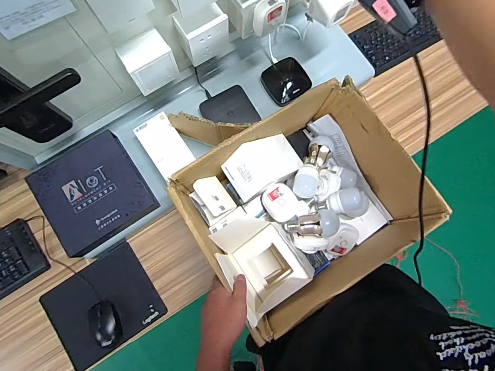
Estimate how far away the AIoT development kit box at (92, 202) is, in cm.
60.4
